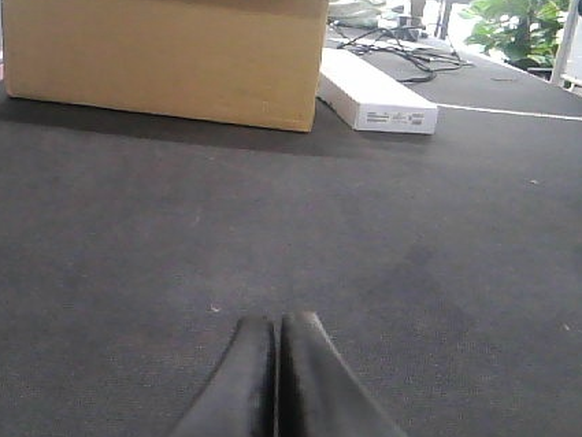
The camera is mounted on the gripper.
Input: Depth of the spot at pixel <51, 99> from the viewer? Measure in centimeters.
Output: 96.5 centimeters
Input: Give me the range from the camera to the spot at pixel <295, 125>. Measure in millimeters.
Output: 992 millimeters
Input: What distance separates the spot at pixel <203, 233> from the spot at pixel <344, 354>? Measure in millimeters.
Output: 209 millimeters
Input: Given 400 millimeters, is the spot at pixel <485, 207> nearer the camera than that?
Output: no
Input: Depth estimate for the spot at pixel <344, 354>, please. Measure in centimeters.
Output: 45.8 centimeters
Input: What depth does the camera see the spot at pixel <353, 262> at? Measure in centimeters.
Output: 59.8 centimeters
